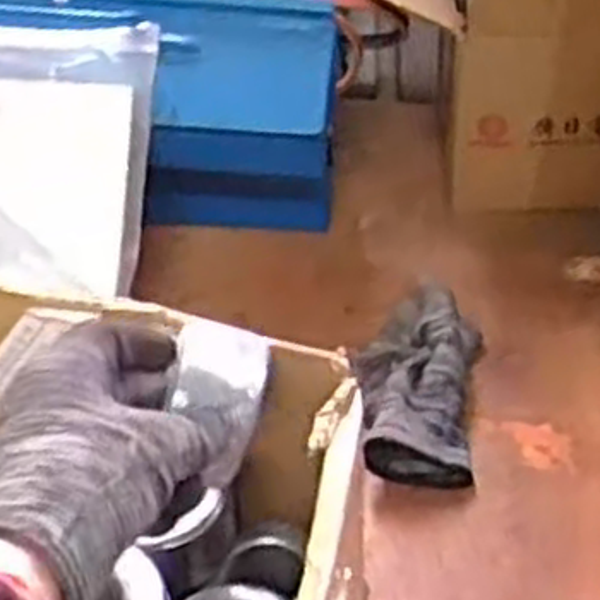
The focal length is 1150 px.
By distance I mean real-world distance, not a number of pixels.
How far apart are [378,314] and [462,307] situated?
7.3 centimetres

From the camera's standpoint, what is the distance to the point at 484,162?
0.826 m

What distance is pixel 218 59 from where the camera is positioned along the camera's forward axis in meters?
0.722

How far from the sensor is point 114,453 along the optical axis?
40.1cm

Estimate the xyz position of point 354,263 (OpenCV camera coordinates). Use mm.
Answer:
(39, -26, 831)

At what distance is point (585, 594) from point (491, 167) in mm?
319

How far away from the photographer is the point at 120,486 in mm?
396

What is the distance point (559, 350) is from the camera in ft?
2.539

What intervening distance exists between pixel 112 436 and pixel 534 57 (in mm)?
473

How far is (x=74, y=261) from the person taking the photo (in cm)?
71.8

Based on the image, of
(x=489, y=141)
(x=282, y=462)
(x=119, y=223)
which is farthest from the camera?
(x=489, y=141)

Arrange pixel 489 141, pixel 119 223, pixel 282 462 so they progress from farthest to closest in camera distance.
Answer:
pixel 489 141 → pixel 119 223 → pixel 282 462

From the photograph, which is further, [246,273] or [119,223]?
[246,273]

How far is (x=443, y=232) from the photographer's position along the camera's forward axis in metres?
0.851

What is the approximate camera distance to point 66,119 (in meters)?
0.719

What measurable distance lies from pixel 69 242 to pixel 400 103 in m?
0.361

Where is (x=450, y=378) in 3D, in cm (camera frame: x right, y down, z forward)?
(9.3, 4.8, 71.9)

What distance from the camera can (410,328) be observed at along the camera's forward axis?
2.484 ft

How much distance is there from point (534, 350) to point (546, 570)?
174 millimetres

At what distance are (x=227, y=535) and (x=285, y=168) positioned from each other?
0.806ft

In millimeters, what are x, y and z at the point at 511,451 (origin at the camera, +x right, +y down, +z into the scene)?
(129, 92, 707)

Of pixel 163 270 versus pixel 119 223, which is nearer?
pixel 119 223
